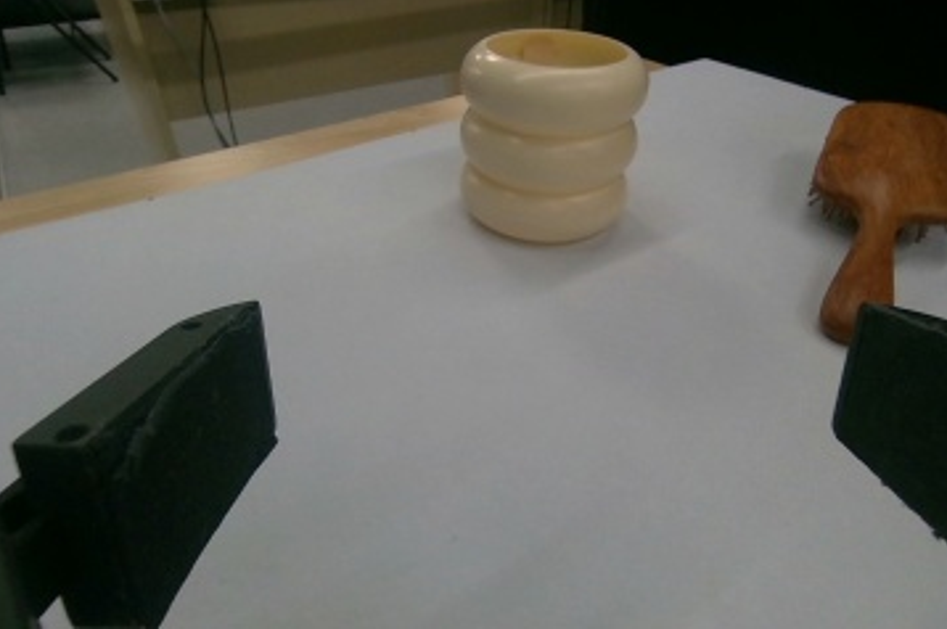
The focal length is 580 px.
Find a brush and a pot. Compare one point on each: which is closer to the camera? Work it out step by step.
Brush: pixel (887, 181), depth ≈ 33.5 cm
Pot: pixel (548, 136), depth ≈ 29.9 cm
Compare the depths: 29.9 < 33.5
Closer: pot
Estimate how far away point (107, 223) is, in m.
0.348
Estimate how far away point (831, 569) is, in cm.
18.9
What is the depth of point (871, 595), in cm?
18.3
